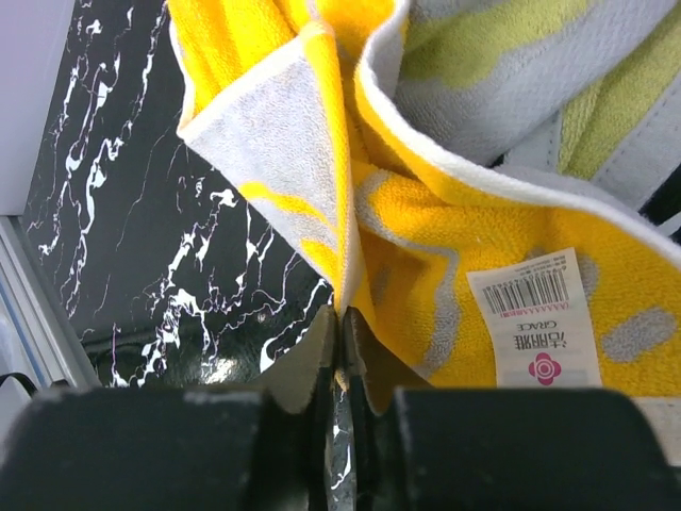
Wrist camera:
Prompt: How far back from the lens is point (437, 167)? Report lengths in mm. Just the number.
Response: 105

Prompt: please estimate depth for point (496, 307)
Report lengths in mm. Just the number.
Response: 135

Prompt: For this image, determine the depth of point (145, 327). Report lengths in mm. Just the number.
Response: 303

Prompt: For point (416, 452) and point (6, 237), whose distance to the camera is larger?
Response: point (6, 237)

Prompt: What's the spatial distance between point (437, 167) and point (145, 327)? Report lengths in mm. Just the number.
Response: 270

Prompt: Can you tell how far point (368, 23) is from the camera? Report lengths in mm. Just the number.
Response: 128

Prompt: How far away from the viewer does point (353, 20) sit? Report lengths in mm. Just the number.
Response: 131

